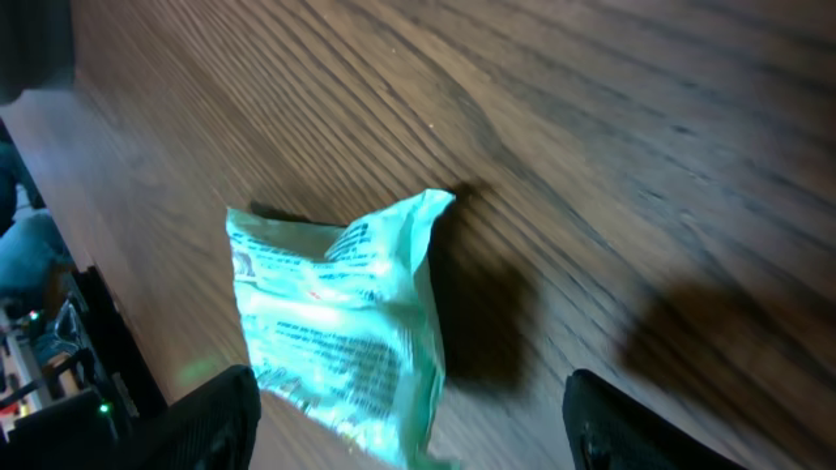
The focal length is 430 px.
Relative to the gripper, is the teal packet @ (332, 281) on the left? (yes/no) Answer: yes
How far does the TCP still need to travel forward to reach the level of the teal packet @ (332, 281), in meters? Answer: 0.04 m forward.
